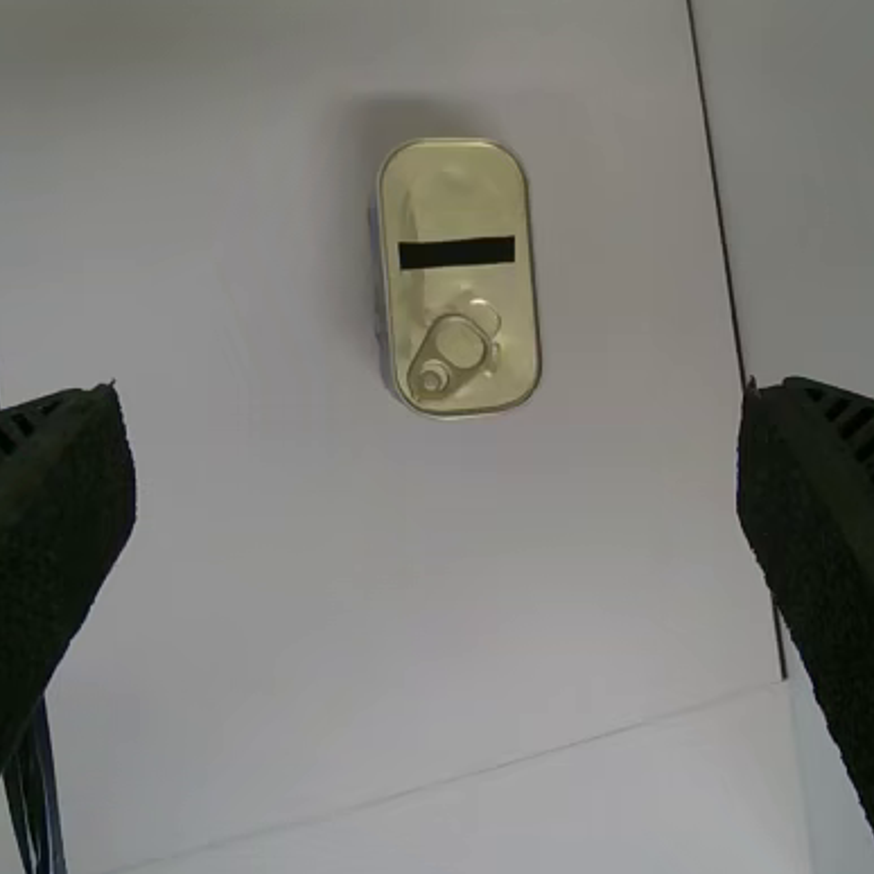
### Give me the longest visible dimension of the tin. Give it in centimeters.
9.9 cm

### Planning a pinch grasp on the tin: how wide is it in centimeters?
5.7 cm

